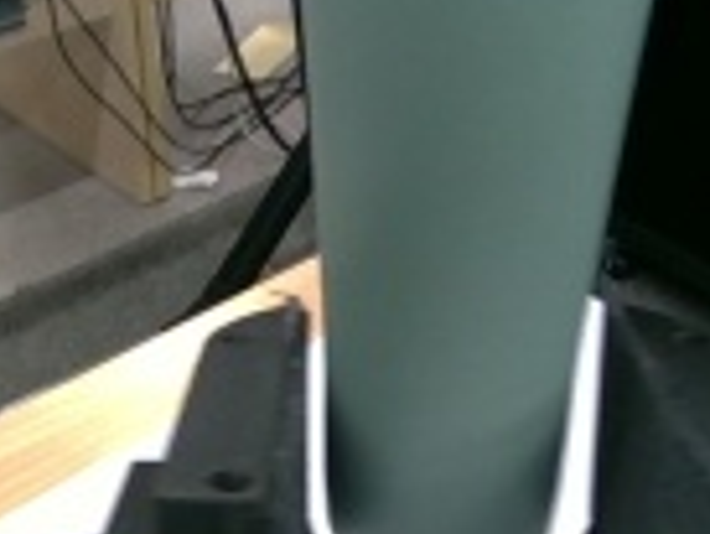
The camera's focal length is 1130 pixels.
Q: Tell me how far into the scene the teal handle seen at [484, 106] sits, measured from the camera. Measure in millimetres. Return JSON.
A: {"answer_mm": 76}
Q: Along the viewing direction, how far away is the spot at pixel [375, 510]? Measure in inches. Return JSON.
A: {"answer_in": 3.7}
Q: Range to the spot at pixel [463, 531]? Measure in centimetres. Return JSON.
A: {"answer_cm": 9.3}
